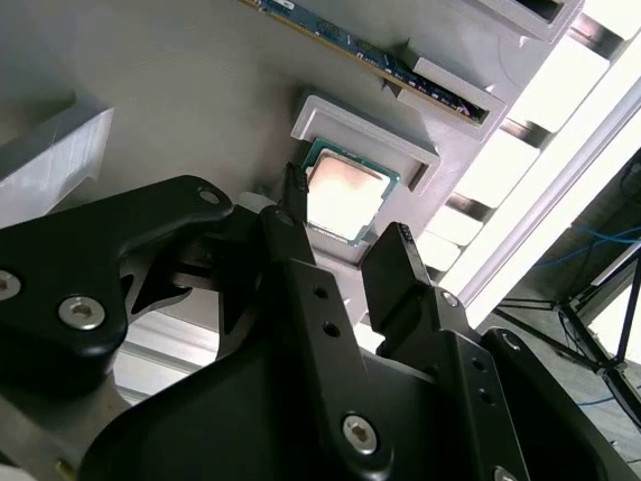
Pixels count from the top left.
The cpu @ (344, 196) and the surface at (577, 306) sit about 1.258m from each other.
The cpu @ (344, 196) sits 0.179m from the camera.
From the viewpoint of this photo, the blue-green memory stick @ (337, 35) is 0.149m away.
